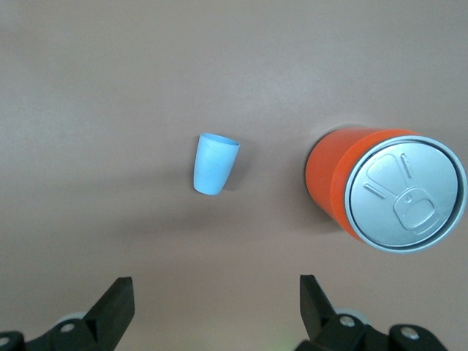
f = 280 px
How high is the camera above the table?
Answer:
Around 57.2 centimeters
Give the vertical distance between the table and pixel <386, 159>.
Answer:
Around 20.0 centimeters
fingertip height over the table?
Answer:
Around 42.4 centimeters
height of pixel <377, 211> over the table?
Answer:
Around 20.0 centimeters
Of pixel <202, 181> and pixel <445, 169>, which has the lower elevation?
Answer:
Pixel <202, 181>
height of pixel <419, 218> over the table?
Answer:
Around 20.0 centimeters
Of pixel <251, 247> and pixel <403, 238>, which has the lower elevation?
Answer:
Pixel <251, 247>
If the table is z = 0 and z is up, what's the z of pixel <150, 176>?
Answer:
Around 0.0 centimeters
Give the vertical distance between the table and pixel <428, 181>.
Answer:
Around 19.9 centimeters
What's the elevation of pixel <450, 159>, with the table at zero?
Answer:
Around 19.6 centimeters
